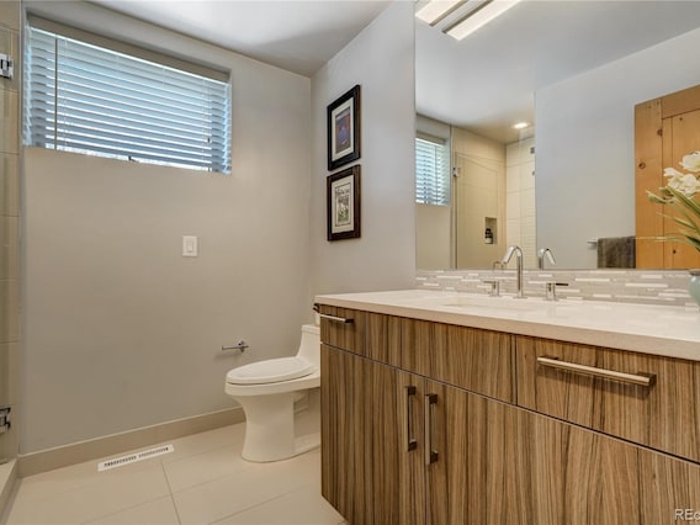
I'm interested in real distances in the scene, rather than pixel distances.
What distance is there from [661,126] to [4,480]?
2.75 metres

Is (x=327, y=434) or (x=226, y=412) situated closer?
(x=327, y=434)

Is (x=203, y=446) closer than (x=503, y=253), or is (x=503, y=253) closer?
(x=503, y=253)

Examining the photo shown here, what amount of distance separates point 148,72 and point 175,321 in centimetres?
144

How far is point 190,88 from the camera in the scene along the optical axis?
223cm

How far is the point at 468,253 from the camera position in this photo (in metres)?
1.60

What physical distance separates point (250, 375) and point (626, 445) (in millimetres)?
1545

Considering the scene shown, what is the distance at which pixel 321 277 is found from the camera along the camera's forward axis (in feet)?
8.16

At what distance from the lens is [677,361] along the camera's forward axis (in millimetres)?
533

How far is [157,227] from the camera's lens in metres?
2.07

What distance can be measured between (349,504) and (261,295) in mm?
1426

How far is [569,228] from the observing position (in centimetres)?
125

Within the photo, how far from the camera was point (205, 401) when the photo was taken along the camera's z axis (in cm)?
220

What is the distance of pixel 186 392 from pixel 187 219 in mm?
1013

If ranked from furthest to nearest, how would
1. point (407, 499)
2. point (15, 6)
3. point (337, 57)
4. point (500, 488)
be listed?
point (337, 57) > point (15, 6) > point (407, 499) > point (500, 488)

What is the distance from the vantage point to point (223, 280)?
2.26 metres

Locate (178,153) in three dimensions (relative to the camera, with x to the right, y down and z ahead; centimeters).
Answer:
(-102, -65, 218)

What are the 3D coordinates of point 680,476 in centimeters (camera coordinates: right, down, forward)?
(50, 32, 53)

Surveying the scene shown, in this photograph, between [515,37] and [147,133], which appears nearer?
[515,37]

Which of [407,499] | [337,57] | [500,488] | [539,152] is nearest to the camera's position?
[500,488]

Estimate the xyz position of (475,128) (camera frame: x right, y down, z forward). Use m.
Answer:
(0.56, -0.59, 1.59)

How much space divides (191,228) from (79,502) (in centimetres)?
137

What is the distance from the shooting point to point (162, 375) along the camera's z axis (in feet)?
6.81
